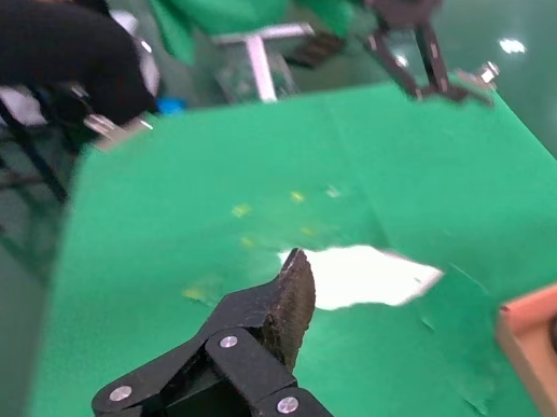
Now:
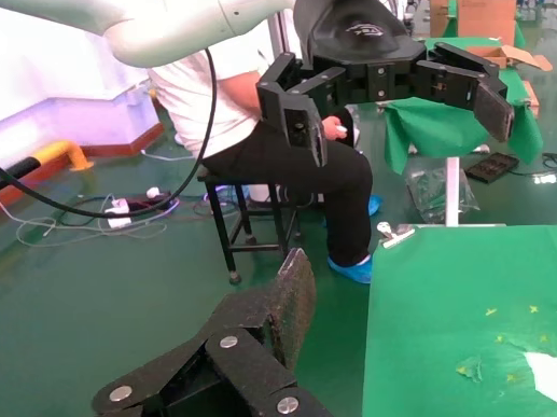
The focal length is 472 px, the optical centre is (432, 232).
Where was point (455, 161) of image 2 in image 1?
[256, 41]
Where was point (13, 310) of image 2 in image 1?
out of view
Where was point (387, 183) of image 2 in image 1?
[186, 82]
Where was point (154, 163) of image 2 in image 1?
out of view
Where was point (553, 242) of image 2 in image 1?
[329, 113]
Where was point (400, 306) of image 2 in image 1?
[112, 226]
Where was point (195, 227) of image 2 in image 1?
out of view
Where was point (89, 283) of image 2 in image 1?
out of view
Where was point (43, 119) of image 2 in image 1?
out of view
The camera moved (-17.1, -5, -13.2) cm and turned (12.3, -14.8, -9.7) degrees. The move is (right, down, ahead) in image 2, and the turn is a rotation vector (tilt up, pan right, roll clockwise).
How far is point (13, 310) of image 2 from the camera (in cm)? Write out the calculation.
Match in image 1: out of view, so can't triangulate
Depth by eye ≈ 163.1 cm
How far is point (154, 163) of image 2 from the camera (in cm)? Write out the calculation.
Match in image 1: out of view, so can't triangulate
Depth by eye ≈ 257.0 cm
